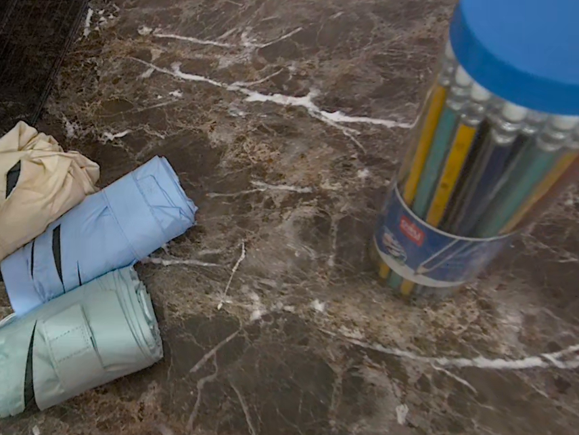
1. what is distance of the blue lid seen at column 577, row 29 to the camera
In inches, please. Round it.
Looks like 7 in.
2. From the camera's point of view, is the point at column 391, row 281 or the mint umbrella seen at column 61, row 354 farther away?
The point at column 391, row 281, by depth.
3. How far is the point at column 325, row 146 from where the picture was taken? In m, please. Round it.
Somewhere near 0.40 m.
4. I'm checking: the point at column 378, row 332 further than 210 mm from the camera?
Yes.
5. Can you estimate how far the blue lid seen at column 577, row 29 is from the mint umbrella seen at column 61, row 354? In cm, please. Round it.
Roughly 29 cm.
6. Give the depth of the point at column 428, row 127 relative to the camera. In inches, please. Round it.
Approximately 9 in.
